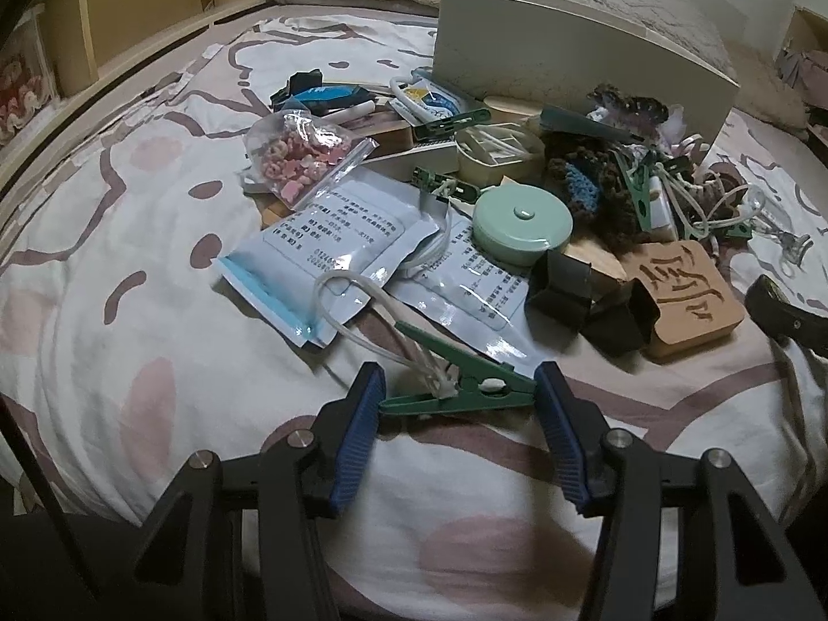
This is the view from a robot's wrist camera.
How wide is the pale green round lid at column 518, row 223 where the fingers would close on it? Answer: Around 4.7 centimetres.
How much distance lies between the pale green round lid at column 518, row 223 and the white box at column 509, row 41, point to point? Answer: Around 18.4 centimetres.
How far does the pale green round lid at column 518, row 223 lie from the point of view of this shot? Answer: Around 16.2 centimetres.
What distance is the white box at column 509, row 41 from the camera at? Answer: Around 23.7 centimetres.
